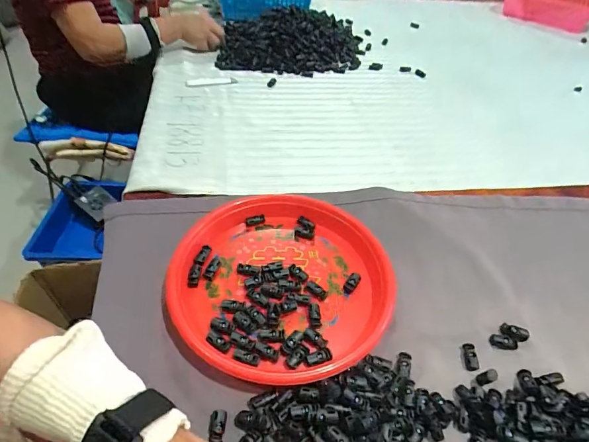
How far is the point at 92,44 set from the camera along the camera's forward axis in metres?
0.825

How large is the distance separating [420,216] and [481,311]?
0.504ft

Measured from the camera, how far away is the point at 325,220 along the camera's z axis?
51.1 cm

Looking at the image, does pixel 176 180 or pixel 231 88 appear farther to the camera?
pixel 231 88

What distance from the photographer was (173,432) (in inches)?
9.54

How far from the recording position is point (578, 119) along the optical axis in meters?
0.807

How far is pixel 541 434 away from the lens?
0.334 meters

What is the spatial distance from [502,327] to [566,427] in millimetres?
112

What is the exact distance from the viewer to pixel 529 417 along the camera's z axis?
13.56 inches

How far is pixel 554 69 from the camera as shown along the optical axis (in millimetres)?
965

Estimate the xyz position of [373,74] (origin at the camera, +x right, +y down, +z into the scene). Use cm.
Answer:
(19.2, -35.6, 89.6)

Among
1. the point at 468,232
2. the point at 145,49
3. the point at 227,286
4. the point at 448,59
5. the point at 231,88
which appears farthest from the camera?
the point at 448,59

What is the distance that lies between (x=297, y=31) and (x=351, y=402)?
845mm

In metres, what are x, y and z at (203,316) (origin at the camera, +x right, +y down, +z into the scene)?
(-0.100, 0.106, 0.407)

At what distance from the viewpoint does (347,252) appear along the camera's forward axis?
1.588ft

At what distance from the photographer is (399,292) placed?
0.446 m

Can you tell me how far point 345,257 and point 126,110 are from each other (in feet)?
2.670

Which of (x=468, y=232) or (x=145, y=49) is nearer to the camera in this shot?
(x=468, y=232)

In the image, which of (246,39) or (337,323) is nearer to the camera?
(337,323)

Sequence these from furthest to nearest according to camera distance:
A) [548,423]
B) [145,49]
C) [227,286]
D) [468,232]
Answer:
[145,49] → [468,232] → [227,286] → [548,423]

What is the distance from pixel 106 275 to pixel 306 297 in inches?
14.09

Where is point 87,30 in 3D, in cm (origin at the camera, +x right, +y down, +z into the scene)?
(-45.3, -41.7, 80.7)

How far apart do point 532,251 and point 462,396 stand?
0.867 ft
